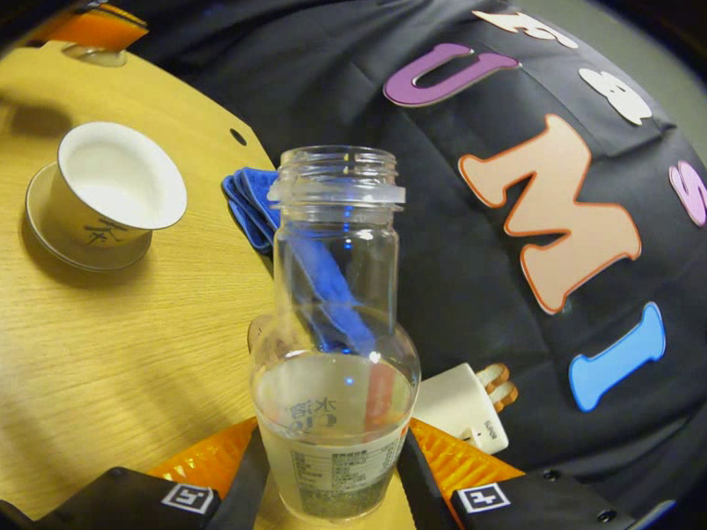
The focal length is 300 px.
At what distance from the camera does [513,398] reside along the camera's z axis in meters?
0.358

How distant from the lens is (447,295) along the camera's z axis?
0.539 meters

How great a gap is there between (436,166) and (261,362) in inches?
21.97

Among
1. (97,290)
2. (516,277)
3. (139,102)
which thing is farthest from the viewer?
(516,277)

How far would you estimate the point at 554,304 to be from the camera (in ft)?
1.550

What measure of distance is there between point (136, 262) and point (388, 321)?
0.672ft

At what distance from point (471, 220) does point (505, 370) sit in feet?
1.022

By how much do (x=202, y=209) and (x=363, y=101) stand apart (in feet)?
1.601

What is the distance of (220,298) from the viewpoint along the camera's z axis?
25.6 centimetres

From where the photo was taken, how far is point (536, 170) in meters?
0.477

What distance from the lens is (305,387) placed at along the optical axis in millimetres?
81

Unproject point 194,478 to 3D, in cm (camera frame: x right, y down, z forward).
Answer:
(-5.5, 8.3, 6.4)

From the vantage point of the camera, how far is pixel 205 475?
0.068m

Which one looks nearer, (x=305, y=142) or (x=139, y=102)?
(x=139, y=102)

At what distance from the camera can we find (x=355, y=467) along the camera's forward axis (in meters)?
0.081

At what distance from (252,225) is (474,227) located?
39.2 cm

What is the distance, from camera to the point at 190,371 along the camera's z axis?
174 millimetres

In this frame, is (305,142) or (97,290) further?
(305,142)

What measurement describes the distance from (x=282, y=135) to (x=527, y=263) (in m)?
0.634

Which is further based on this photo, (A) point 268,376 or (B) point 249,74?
(B) point 249,74

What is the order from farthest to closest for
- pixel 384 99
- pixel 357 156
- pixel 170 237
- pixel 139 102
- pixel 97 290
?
1. pixel 384 99
2. pixel 139 102
3. pixel 170 237
4. pixel 97 290
5. pixel 357 156

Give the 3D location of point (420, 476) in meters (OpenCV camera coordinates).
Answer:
(0.027, 0.087, 0.079)

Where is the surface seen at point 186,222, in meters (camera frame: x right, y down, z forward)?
(-0.177, -0.055, 0.276)
